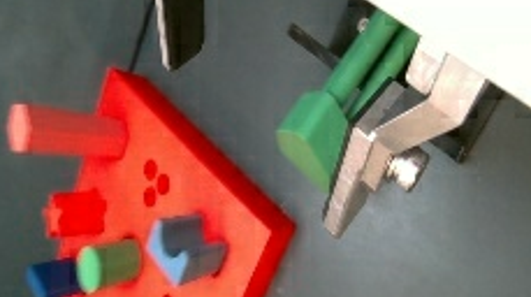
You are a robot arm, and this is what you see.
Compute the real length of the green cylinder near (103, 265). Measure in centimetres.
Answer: About 5.9 centimetres
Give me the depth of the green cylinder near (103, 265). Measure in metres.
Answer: About 0.328 metres
